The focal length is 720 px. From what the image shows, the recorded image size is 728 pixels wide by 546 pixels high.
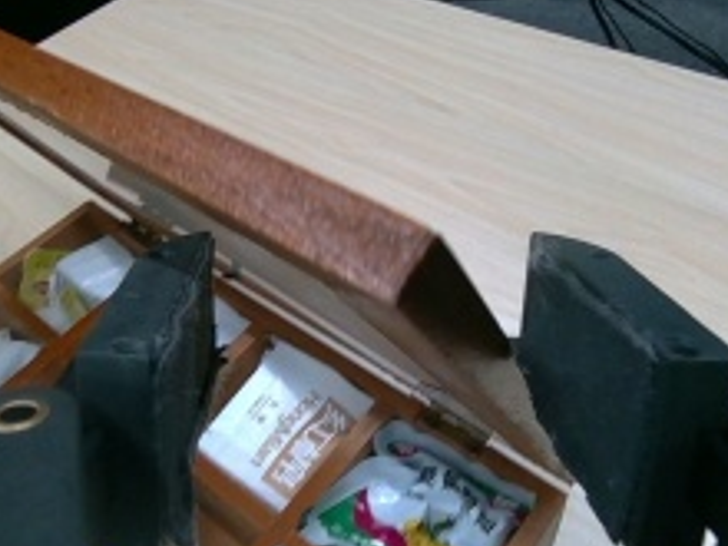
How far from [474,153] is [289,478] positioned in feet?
0.798

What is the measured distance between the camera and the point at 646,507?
0.076 meters

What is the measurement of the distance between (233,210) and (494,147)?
0.378 meters

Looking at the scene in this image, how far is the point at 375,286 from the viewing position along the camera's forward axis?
0.214 feet

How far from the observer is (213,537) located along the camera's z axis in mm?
267

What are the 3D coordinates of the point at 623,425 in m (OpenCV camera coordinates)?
(0.026, 0.016, 0.077)

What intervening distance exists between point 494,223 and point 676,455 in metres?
0.324

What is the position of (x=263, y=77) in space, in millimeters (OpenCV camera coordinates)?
(-73, -140, 506)

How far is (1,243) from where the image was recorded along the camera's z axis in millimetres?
413

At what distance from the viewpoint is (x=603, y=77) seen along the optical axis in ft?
1.551

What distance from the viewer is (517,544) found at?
0.752 feet

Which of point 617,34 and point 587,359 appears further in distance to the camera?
point 617,34

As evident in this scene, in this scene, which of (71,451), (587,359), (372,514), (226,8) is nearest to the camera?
(71,451)

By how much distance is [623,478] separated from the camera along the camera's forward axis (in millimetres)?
77

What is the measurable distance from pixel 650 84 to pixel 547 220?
144mm

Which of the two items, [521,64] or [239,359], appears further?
[521,64]

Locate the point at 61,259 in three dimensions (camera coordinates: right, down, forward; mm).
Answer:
(-147, -6, 338)

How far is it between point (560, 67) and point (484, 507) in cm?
33.4

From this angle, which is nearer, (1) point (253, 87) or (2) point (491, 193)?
(2) point (491, 193)

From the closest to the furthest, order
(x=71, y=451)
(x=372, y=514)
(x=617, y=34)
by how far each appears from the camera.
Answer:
(x=71, y=451) < (x=372, y=514) < (x=617, y=34)

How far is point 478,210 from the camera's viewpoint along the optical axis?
1.313 feet

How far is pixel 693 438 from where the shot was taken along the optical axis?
7.4 cm

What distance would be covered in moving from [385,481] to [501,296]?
0.137 metres
